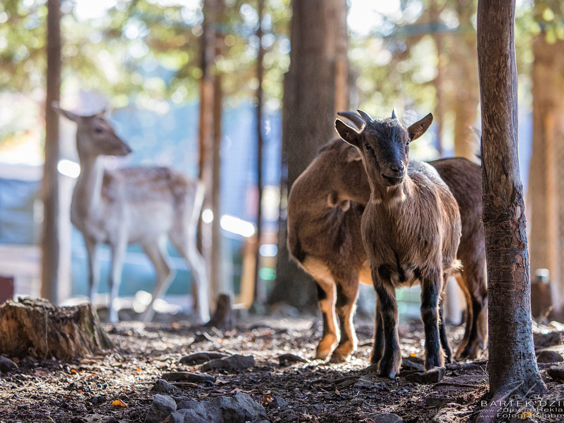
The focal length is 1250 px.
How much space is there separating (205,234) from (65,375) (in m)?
15.1

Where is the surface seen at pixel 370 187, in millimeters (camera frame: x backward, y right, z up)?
(-9185, 655, 179)

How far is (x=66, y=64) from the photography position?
24.8 m

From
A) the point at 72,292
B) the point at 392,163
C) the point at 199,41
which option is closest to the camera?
the point at 392,163

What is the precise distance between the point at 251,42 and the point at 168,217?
7.15 meters

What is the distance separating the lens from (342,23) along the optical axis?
1865cm

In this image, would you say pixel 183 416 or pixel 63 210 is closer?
pixel 183 416

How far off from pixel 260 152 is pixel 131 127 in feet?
117

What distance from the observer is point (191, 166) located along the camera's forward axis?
5699 cm

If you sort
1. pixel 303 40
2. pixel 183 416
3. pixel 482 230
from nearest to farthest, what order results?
pixel 183 416, pixel 482 230, pixel 303 40

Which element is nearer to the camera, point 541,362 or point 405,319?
point 541,362

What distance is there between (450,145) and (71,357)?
2864 cm

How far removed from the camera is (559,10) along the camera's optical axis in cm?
2065

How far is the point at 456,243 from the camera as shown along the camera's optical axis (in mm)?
10229

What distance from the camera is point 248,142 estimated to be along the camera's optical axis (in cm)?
6407

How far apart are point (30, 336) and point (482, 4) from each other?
531cm

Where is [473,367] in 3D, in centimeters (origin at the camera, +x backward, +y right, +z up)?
(-947, 146, -118)

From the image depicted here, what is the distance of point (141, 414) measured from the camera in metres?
7.69

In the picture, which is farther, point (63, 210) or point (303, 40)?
point (63, 210)

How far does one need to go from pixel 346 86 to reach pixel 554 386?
11726mm

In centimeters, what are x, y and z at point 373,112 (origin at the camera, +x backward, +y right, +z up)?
(-3088, 227, 245)

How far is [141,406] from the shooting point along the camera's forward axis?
807 centimetres

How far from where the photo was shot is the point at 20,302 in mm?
11095
